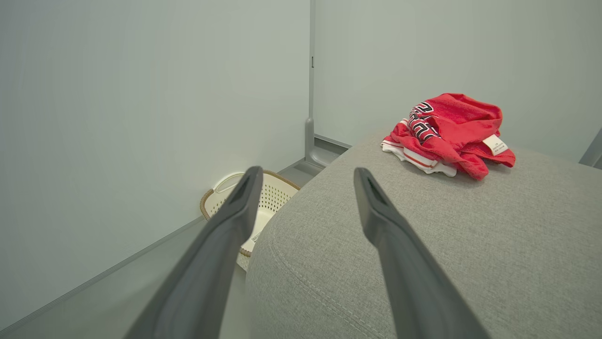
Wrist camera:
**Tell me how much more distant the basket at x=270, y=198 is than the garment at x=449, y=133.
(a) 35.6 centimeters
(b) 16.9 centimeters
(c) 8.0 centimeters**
(a) 35.6 centimeters

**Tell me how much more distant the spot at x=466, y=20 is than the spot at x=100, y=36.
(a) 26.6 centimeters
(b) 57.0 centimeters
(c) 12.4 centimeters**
(a) 26.6 centimeters

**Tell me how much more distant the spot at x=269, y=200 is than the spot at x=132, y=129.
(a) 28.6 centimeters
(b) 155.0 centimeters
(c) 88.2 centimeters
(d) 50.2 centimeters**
(a) 28.6 centimeters

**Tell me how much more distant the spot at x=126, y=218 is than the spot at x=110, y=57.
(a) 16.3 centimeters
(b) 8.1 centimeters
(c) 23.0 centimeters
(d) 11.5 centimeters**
(d) 11.5 centimeters

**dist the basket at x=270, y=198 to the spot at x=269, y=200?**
0.9 centimeters.

